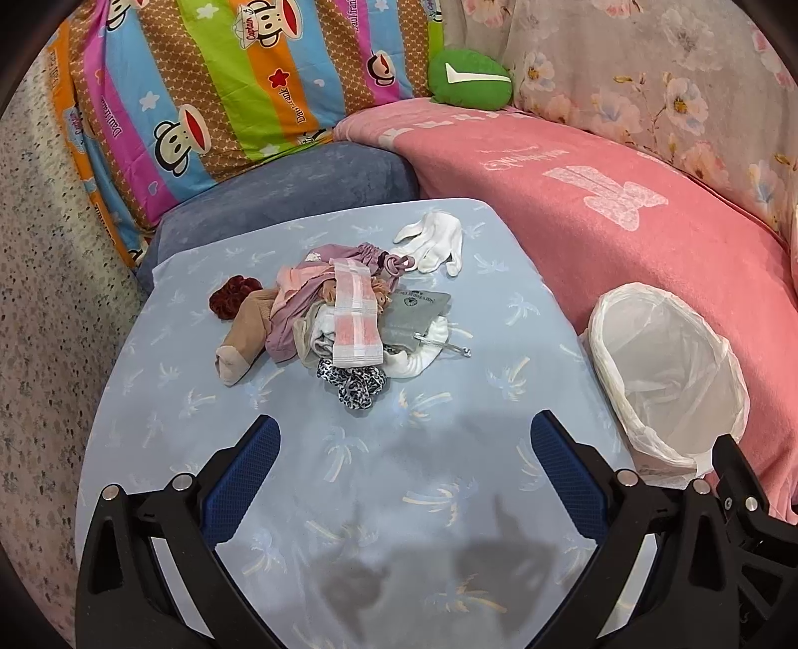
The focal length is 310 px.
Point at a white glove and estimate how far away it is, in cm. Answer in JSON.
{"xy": [436, 235], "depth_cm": 39.8}
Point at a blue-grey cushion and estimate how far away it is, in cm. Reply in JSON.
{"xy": [333, 176], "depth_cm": 70.3}
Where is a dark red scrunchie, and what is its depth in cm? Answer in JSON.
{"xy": [225, 303], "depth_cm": 34.6}
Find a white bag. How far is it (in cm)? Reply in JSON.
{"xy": [658, 373], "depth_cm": 36.0}
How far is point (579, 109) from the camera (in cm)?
76.2
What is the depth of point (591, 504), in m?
0.062
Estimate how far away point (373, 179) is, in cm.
73.2
